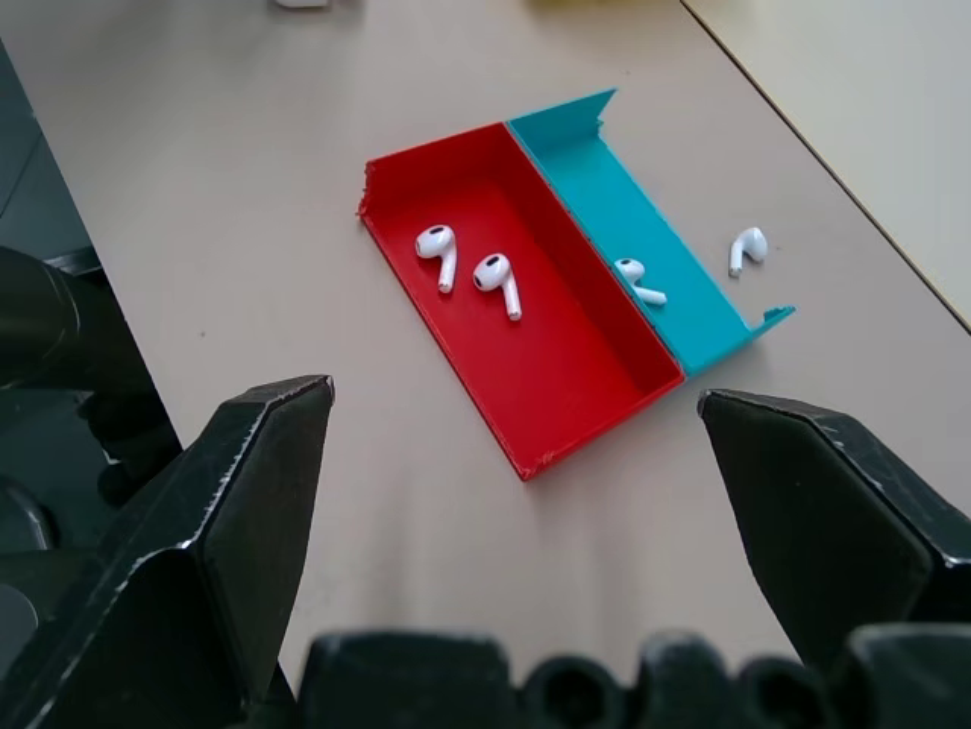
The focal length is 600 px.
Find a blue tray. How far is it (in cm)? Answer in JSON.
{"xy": [609, 184], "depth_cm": 32.3}
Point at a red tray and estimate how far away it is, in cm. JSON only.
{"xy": [586, 388], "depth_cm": 26.5}
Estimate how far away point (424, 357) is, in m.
0.26
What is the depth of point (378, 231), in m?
0.28
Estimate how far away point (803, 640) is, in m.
0.07
